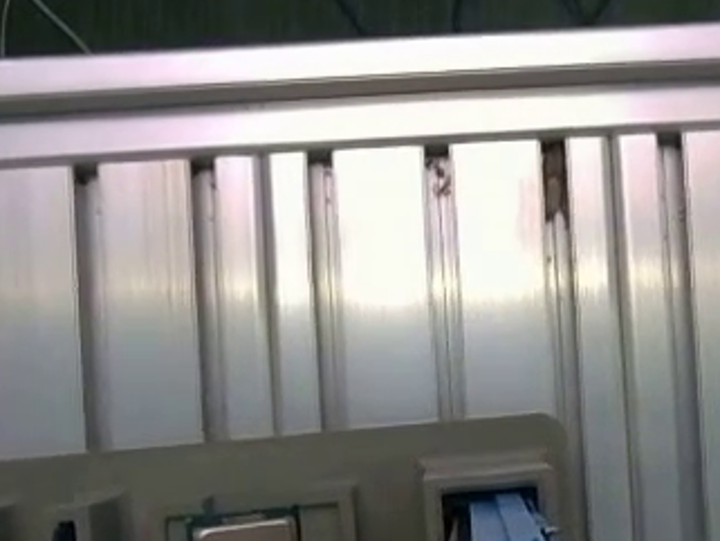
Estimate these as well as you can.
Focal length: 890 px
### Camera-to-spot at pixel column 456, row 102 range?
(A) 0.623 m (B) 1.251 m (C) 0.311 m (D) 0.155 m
(C) 0.311 m

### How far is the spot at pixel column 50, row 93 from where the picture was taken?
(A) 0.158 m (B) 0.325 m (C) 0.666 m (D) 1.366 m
(B) 0.325 m

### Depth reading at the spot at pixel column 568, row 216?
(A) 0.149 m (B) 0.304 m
(B) 0.304 m

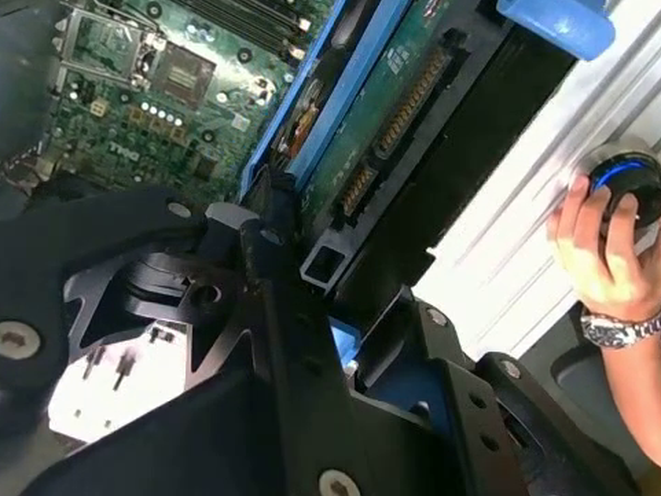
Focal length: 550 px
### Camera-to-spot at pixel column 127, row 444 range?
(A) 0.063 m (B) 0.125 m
(A) 0.063 m

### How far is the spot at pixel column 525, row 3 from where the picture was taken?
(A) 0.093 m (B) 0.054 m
(A) 0.093 m

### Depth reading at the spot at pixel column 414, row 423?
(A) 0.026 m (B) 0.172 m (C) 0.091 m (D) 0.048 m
(C) 0.091 m

